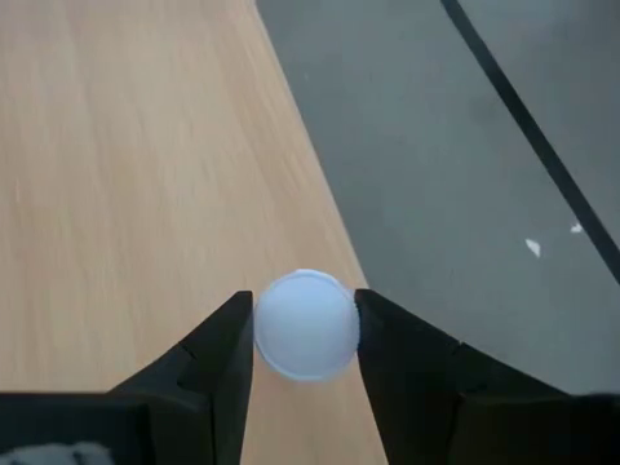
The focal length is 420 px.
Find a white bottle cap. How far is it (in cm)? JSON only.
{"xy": [306, 318], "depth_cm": 10.3}
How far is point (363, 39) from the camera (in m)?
1.35
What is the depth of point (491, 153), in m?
1.26
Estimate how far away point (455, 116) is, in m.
1.29
